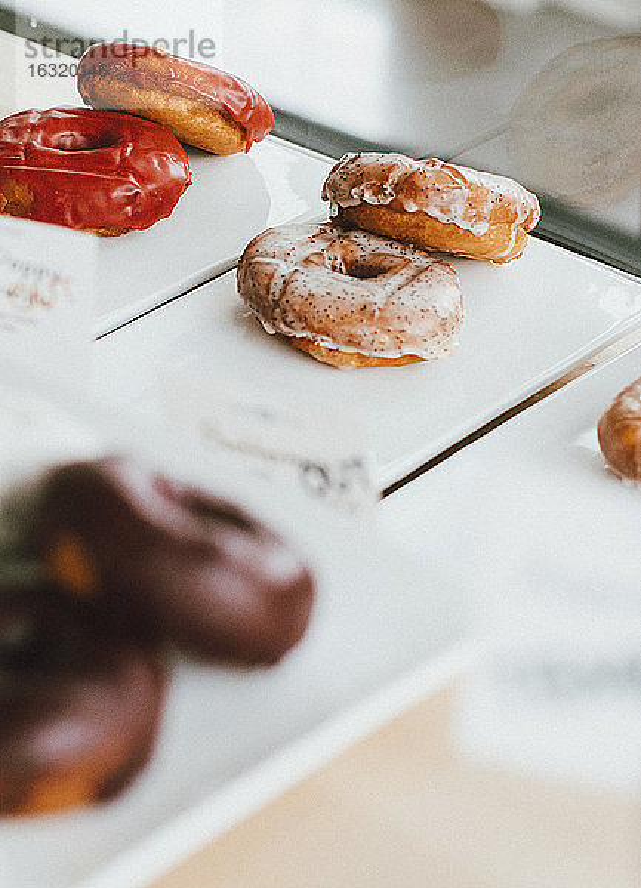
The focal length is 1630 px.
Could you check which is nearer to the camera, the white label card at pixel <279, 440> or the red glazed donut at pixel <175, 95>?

the white label card

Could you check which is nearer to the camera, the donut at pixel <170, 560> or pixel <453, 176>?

the donut at pixel <170, 560>

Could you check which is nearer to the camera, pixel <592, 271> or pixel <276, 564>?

pixel <276, 564>

